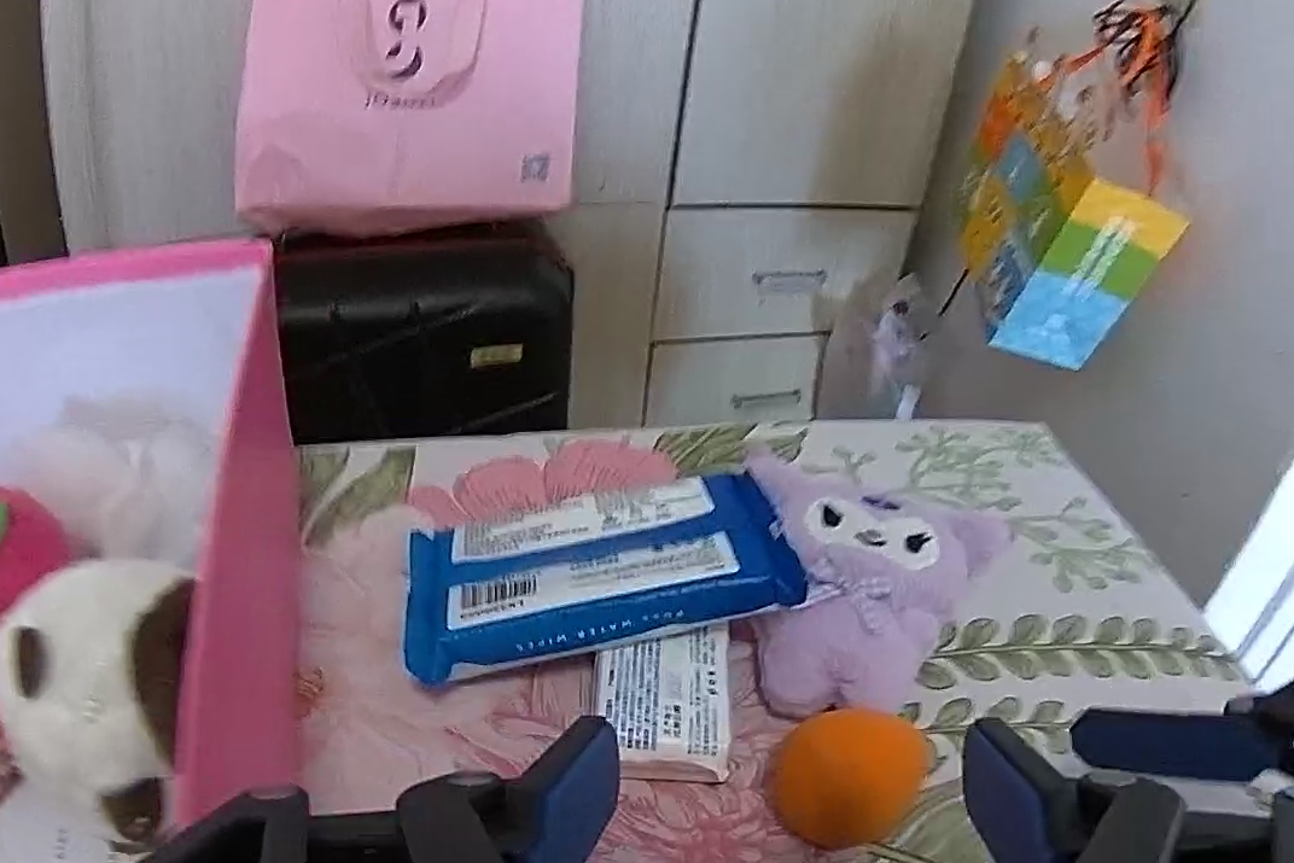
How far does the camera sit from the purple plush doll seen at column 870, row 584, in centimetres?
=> 30.2
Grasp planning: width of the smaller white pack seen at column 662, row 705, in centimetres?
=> 4.1
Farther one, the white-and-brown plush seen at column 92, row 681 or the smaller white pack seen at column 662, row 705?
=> smaller white pack
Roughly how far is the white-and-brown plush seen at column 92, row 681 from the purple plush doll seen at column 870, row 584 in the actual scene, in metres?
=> 0.237
